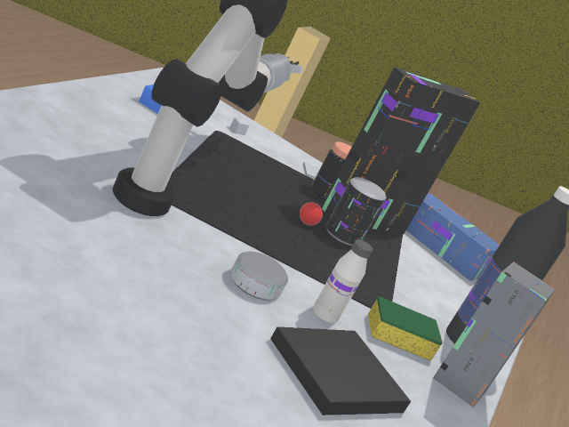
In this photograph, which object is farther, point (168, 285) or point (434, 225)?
point (434, 225)

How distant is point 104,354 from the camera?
103.7 cm

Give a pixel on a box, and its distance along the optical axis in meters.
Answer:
(339, 372), 1.191 meters

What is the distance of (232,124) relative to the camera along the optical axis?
189.9cm

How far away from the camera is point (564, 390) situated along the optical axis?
3.479 m

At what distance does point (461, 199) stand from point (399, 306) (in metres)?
3.762

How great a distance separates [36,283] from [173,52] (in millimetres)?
3801

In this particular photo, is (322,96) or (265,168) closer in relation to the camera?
(265,168)

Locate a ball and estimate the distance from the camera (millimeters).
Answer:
(310,213), 1603 millimeters

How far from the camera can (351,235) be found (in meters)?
1.619

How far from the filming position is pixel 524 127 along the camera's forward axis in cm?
512.1

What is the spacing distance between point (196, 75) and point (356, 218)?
447mm

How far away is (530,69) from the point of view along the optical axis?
16.283 feet

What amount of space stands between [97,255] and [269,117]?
2465 millimetres

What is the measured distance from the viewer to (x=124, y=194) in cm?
136.7

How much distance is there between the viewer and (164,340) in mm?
1117

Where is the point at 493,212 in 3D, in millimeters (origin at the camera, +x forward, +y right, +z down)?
(5145, 1226, -8)

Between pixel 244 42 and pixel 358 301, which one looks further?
pixel 358 301

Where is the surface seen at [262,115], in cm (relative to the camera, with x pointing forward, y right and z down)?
(364.2, -9.0, -40.7)
